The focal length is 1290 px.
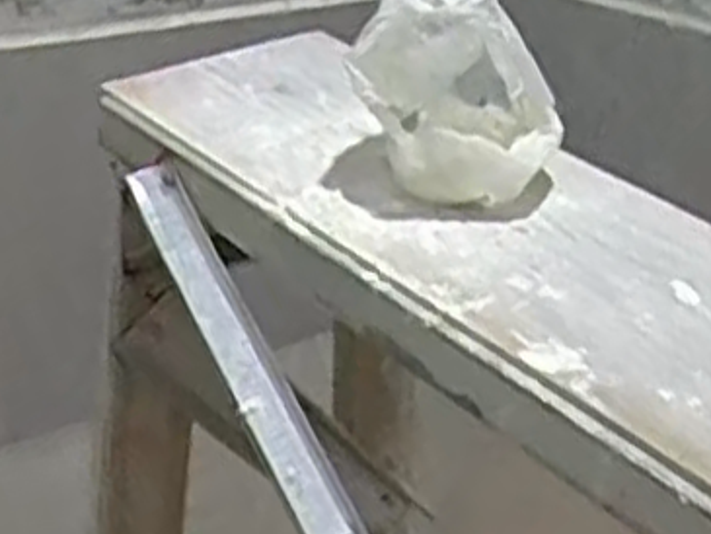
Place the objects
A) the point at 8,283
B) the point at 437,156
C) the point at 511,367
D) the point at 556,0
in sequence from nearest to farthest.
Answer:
the point at 511,367, the point at 437,156, the point at 8,283, the point at 556,0

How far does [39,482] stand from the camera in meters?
1.452

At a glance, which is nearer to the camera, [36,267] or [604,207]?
[604,207]

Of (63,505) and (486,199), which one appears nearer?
(486,199)

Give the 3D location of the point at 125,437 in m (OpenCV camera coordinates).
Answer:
(-0.180, 0.134, 1.015)

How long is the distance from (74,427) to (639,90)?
2.867 feet

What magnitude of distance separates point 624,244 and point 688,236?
0.135 ft

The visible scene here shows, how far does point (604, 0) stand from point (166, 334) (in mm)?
1005

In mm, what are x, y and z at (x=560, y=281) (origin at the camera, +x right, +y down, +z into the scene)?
(117, 8, 734)

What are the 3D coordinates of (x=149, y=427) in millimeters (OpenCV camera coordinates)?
(-161, 125, 1010)

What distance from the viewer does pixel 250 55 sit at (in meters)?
1.022

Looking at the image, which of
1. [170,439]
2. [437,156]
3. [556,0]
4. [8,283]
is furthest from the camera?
[556,0]

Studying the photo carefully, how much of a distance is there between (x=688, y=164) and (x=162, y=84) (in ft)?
3.233

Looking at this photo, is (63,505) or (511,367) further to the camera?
(63,505)

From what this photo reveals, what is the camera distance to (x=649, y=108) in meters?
1.751

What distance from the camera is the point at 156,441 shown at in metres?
1.017

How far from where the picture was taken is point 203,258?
2.772ft

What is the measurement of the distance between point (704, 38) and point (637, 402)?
1.122 m

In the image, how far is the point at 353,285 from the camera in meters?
0.739

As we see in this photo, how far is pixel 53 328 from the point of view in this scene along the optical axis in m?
1.435

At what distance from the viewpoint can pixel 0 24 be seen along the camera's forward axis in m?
1.327

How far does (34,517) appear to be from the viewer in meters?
1.459

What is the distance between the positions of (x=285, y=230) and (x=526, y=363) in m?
0.197
